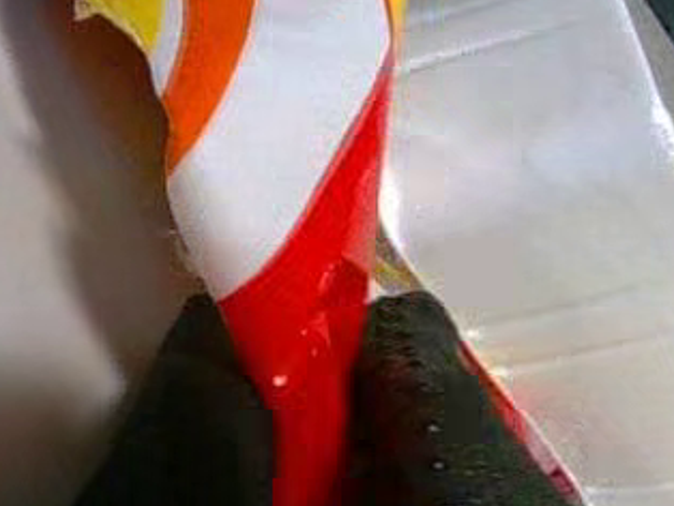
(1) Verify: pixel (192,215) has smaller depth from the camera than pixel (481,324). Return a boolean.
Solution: true
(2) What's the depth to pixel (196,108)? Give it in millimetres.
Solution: 83 mm
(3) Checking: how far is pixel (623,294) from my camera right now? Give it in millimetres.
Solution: 132 mm
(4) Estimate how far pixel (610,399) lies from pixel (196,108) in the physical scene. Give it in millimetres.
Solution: 88 mm
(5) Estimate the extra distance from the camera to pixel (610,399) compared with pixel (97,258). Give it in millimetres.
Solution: 50 mm
